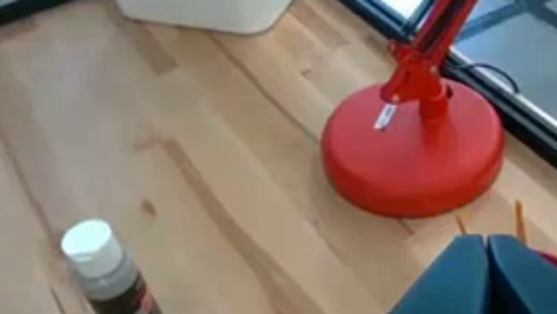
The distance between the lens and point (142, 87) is 0.695 m.
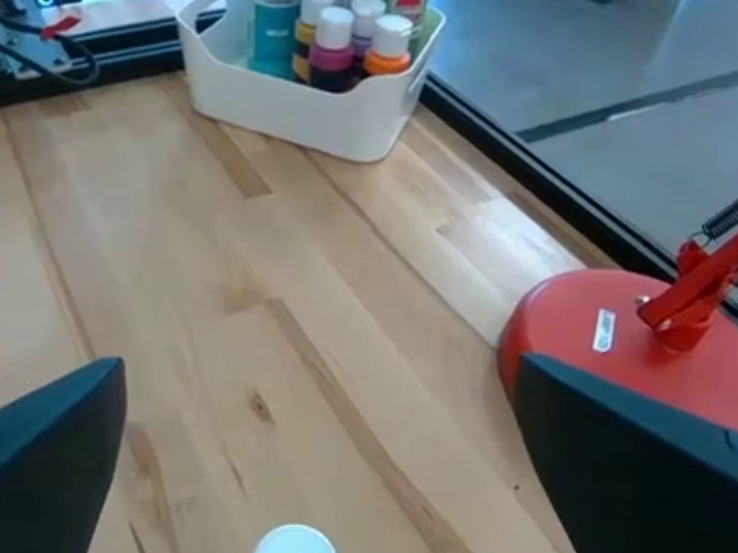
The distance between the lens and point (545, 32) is 2.803 m.
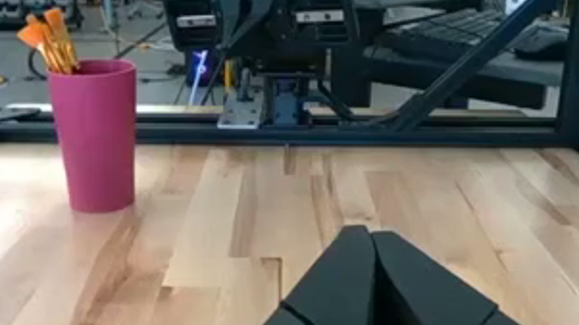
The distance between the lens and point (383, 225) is 0.443 m.
